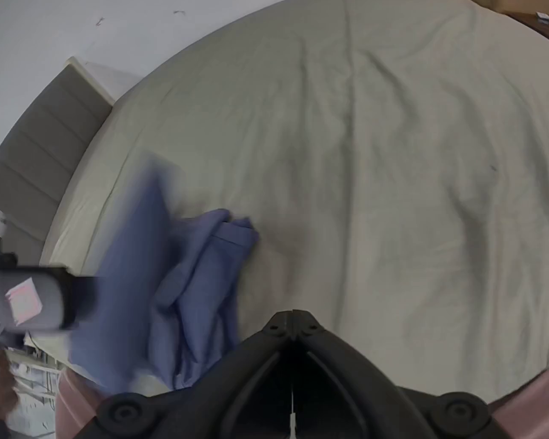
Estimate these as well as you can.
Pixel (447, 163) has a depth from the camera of 0.17 m.
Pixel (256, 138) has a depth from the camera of 0.30 m.
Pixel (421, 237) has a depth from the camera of 0.16 m.
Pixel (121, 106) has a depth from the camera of 0.83 m.
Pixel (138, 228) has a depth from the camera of 0.15 m.
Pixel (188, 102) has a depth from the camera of 0.46 m.
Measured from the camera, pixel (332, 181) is 0.22 m away.
